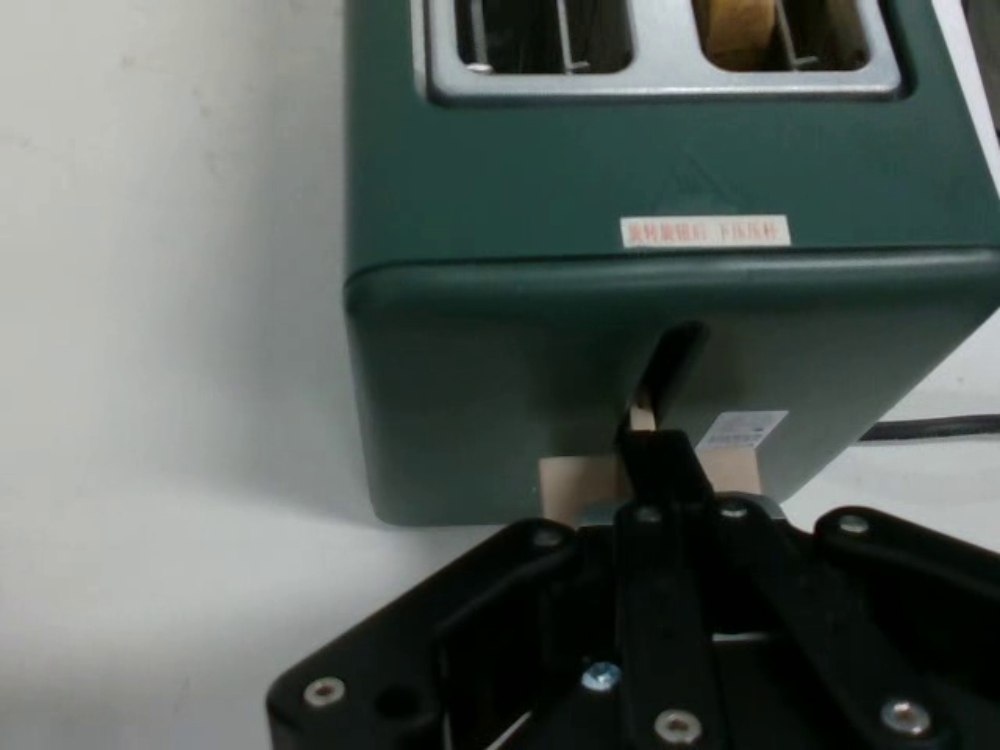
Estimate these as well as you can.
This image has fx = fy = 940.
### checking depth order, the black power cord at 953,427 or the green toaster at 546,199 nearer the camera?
The green toaster.

